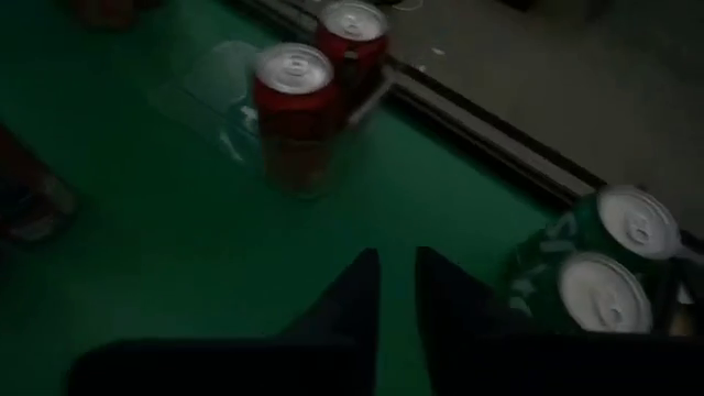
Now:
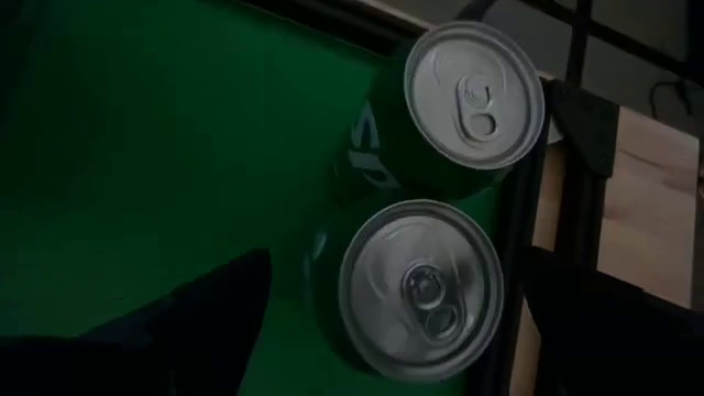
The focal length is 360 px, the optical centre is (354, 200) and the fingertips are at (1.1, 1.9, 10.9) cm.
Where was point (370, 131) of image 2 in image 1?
[569, 227]
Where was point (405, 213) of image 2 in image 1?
[591, 260]
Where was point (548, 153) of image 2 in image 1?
[679, 312]
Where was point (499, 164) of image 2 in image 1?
[653, 257]
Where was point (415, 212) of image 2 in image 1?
[594, 261]
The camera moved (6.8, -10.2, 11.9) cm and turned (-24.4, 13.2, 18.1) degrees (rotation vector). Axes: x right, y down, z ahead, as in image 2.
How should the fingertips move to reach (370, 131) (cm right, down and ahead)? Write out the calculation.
Match in image 1: (569, 227)
Lens distortion: small
Without the rotation = (569, 227) rotated by (24.4, -13.2, -18.1) degrees = (457, 18)
Parallax in y = 18 - 131 = -113 px
Pixels from centre = 18 - 200 = -182 px
Depth = (focal length * move down - pixels from centre * move ahead) / parallax = (360 * (-10.2) - (-182) * 11.9) / (-113) = (-3672 - (-2165.8)) / (-113) = -1506.2 / (-113) = 13.3 cm
Right of the camera = (x - centre x) * depth / focal length = (370 - 354) * 13.3 / 360 = 0.6 cm
Down from the camera = (y - centre y) * depth / focal length = (131 - 200) * 13.3 / 360 = -2.5 cm
From the fingertips = (right, down, depth) - fingertips = (0.6, -2.5, 13.3) - (1.1, 1.9, 10.9) = (-0.5, -4.4, 2.4) cm
If I closed now, would that point be between the fingertips? no
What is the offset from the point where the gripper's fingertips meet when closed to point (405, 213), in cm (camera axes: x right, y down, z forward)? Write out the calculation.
Match in image 1: (591, 260)
Lens distortion: small
Without the rotation = (591, 260) rotated by (24.4, -13.2, -18.1) degrees = (479, 47)
Parallax in y = 47 - 213 = -166 px
Pixels from centre = 47 - 200 = -153 px
Depth = (focal length * move down - pixels from centre * move ahead) / parallax = (360 * (-10.2) - (-153) * 11.9) / (-166) = (-3672 - (-1820.7)) / (-166) = -1851.3 / (-166) = 11.2 cm
Right of the camera = (x - centre x) * depth / focal length = (405 - 354) * 11.2 / 360 = 1.6 cm
Down from the camera = (y - centre y) * depth / focal length = (213 - 200) * 11.2 / 360 = 0.4 cm
From the fingertips = (right, down, depth) - fingertips = (1.6, 0.4, 11.2) - (1.1, 1.9, 10.9) = (0.5, -1.5, 0.3) cm
If I closed now, would that point be between the fingertips? maybe
